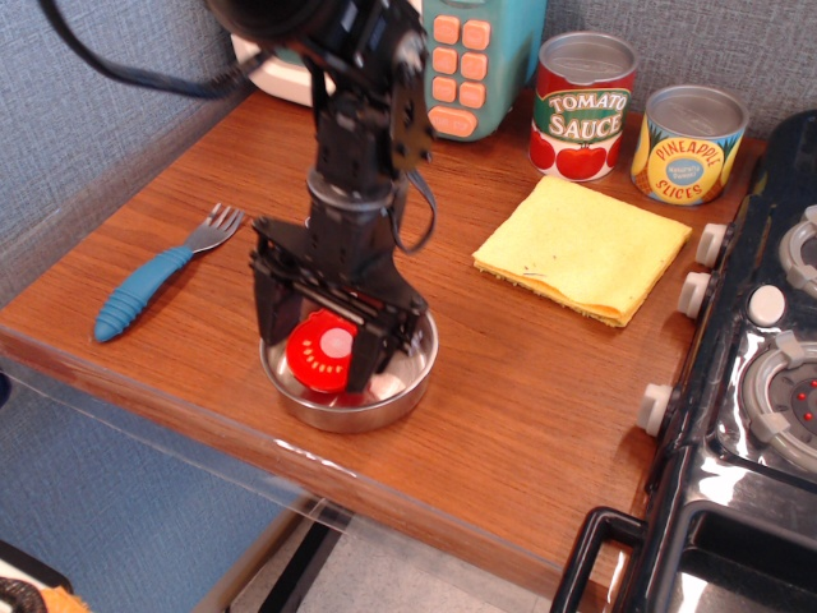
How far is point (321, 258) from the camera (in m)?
0.38
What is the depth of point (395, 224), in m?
0.39
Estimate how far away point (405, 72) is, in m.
0.31
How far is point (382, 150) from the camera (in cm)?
34.2
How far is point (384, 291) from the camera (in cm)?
37.1
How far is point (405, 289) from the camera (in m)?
0.38
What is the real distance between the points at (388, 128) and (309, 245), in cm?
8.0
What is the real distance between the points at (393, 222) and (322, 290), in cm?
5.1
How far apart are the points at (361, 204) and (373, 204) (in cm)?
0.6
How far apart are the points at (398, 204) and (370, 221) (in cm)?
2.5
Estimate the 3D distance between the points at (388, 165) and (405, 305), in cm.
6.7
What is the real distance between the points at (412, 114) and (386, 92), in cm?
2.9
